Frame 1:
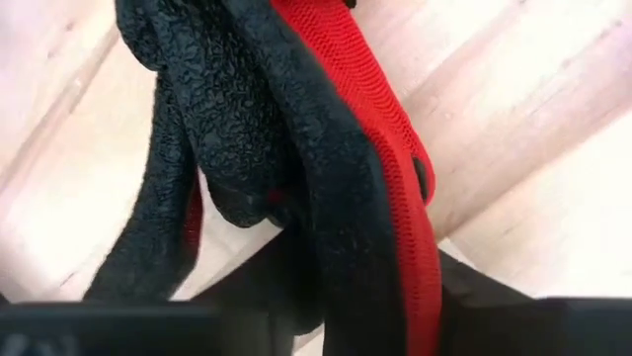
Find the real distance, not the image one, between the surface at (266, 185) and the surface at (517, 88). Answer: Around 85 mm.
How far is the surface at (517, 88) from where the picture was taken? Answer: About 101 mm.
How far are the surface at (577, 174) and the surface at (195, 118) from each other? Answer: approx 117 mm
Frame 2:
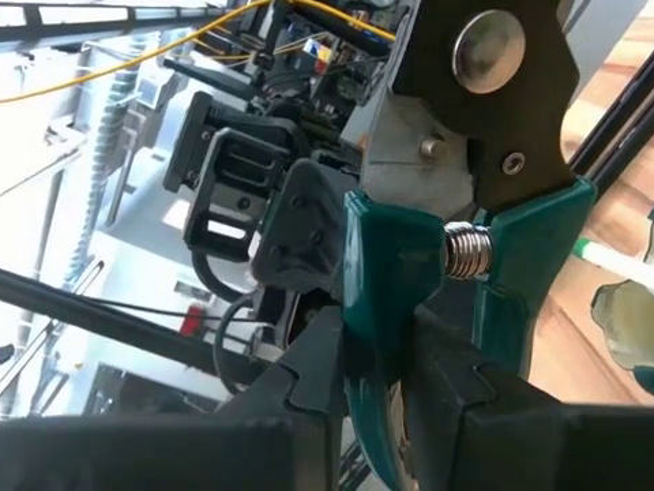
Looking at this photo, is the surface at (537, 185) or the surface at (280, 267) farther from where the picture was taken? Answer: The surface at (280, 267).
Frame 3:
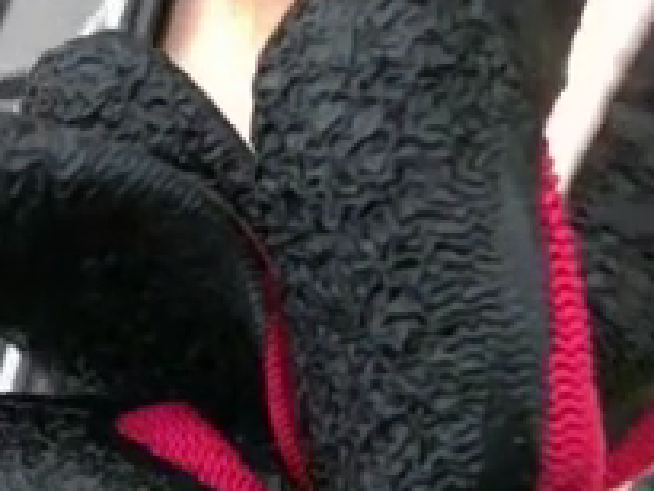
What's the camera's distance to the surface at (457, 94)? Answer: It's 80 mm away.
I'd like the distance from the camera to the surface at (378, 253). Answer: Its depth is about 78 mm.
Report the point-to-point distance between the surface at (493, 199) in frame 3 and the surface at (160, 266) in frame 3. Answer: 28 mm or so.
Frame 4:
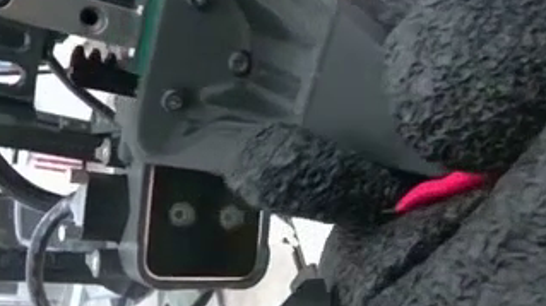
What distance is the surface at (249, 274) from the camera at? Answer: That's 193 mm.
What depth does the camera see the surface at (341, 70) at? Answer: Maybe 108 mm.
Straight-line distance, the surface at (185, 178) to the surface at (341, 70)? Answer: 90 mm
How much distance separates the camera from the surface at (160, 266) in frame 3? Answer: Depth: 87 mm.
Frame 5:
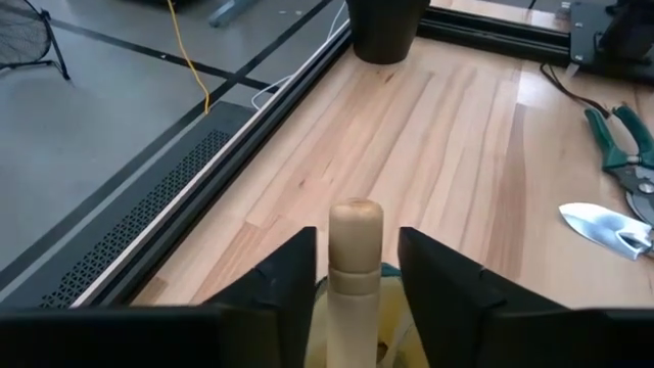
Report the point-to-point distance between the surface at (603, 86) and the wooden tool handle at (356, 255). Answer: That's roughly 526 mm.
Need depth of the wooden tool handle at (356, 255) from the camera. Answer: Estimated at 101 mm.
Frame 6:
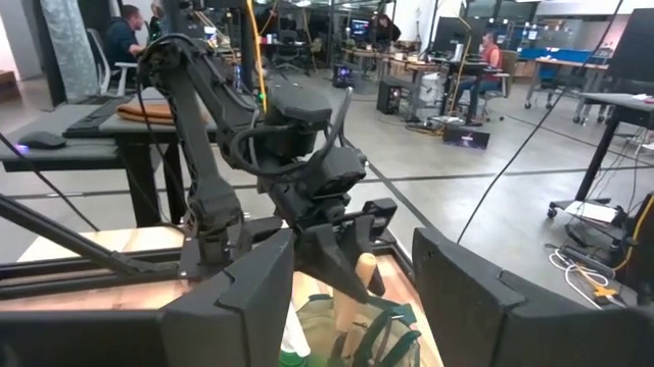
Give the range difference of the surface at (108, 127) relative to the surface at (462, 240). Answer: -1438 mm, approximately.
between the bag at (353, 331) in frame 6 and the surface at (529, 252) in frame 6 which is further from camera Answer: I think the surface at (529, 252) in frame 6.
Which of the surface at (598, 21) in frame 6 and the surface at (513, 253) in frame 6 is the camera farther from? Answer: It would be the surface at (598, 21) in frame 6.
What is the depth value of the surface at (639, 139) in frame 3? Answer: Somewhere near 99 mm.
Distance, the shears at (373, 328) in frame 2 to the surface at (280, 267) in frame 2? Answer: Approximately 112 mm.
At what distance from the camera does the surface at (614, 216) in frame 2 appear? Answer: Its depth is about 531 mm.
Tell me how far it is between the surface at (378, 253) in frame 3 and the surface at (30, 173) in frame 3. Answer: About 28 mm apart.
